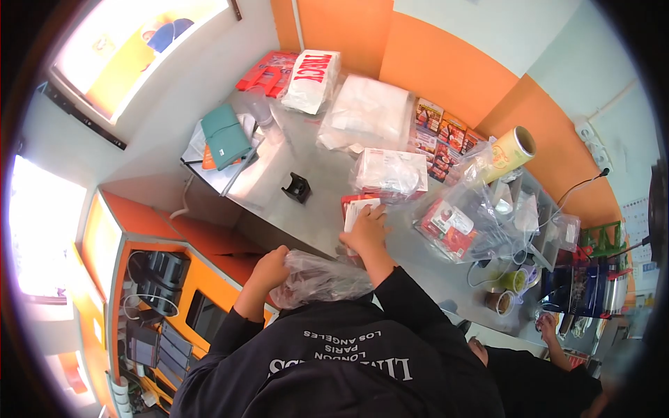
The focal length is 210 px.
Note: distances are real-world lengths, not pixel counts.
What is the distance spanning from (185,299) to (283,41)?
4.019ft

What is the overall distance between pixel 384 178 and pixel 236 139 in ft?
1.674

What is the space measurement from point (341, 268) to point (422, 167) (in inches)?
13.97

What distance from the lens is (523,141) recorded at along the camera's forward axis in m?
0.360

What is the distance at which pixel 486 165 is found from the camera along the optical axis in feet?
1.174

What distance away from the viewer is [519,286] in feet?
1.680

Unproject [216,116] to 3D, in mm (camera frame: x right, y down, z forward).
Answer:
(-467, -367, 665)

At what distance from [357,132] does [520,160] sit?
0.525m

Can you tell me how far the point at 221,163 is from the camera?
0.631 metres

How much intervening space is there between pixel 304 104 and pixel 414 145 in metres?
0.393

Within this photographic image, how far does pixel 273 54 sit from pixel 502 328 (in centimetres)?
154.9

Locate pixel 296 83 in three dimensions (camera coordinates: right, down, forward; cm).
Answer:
(-13.7, -42.5, 60.5)

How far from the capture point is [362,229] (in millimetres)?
524

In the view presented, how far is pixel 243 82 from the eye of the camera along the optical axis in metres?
0.722

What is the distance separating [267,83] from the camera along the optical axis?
0.733 m

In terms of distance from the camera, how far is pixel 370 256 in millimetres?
475

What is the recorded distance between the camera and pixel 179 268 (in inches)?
22.33

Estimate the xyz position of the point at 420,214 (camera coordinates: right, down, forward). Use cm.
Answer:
(25.8, 0.7, 63.2)
